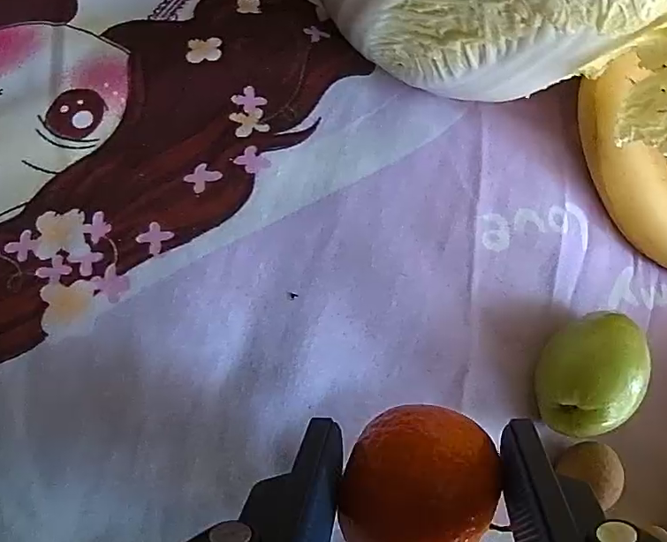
Q1. Checking: how far is pixel (414, 193) from my camera right now? Tell me briefly.
A1. Looks like 179 mm.

Q2. For the log: distance between pixel (304, 100) and pixel (414, 193)? Tell me briefly.
A2. They're about 50 mm apart.

Q3. Say the depth of pixel (429, 422). Tell me briefly.
A3. The depth is 108 mm.

